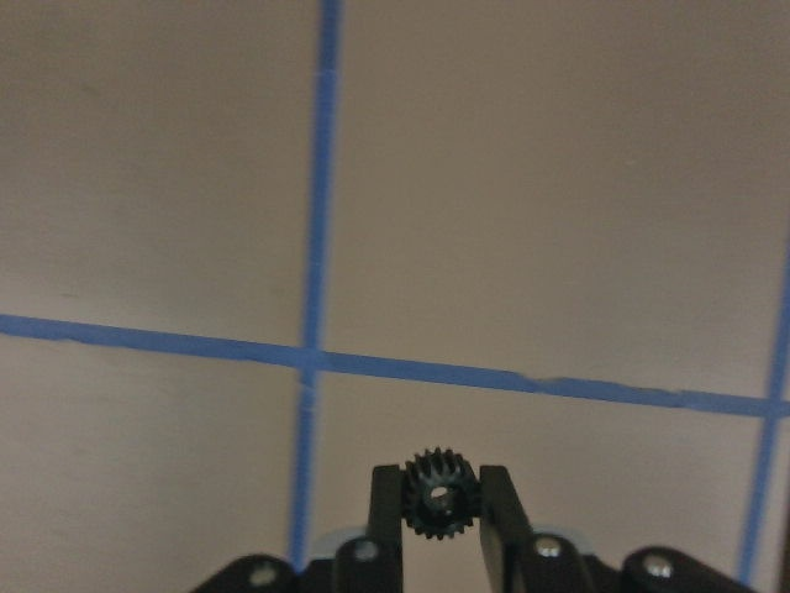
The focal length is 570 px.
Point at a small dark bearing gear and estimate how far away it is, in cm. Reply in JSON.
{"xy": [440, 482], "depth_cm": 15.2}
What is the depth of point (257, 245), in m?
0.289
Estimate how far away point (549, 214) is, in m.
0.289
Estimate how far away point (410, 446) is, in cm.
30.3
